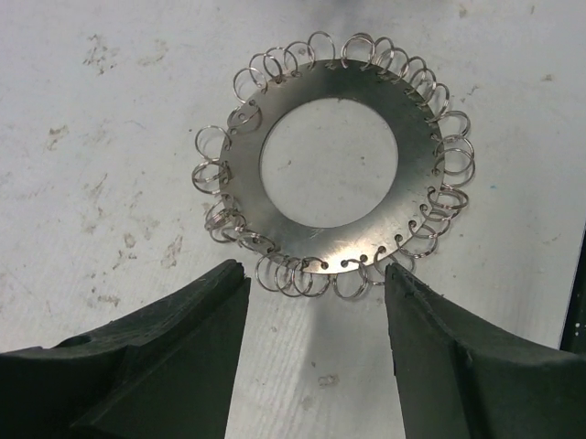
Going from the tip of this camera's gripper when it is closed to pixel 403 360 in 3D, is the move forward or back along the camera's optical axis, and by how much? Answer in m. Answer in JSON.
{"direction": "back", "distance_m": 0.039}

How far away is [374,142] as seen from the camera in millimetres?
243

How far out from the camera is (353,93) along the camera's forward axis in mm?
253

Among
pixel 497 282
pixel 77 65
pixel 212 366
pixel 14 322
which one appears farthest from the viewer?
pixel 77 65

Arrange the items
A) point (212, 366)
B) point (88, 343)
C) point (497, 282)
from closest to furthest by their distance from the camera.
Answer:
point (88, 343) → point (212, 366) → point (497, 282)

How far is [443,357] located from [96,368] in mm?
55

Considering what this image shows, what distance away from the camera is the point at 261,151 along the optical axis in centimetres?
25.8

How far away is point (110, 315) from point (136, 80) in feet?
0.544

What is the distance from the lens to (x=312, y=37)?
10.69 inches

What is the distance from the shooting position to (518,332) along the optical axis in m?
0.197

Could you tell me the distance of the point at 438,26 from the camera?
0.252 m

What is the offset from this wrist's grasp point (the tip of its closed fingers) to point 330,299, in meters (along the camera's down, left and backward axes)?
(0.027, -0.014, -0.076)

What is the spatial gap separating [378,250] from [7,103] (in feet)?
0.991

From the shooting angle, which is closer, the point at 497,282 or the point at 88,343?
the point at 88,343

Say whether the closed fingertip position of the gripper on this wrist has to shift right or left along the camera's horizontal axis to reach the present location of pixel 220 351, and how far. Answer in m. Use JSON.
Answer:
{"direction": "left", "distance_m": 0.029}

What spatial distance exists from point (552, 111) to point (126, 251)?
0.276m

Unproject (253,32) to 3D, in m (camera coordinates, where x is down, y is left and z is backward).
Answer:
(-0.133, 0.027, -0.284)

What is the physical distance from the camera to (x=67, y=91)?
31.0 cm

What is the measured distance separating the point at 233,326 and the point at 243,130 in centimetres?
16.3

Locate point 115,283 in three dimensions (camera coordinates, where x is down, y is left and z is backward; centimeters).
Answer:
(4.1, 11.1, -25.9)

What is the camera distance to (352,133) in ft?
0.811

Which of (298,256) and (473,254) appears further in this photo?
(298,256)

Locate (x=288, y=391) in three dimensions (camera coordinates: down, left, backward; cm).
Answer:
(9.5, 0.2, -21.8)

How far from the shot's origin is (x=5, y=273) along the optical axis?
0.922 feet

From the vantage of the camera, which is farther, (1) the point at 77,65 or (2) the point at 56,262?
(1) the point at 77,65

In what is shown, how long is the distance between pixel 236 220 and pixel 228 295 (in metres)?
0.129

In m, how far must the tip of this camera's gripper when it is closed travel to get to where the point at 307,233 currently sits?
0.089
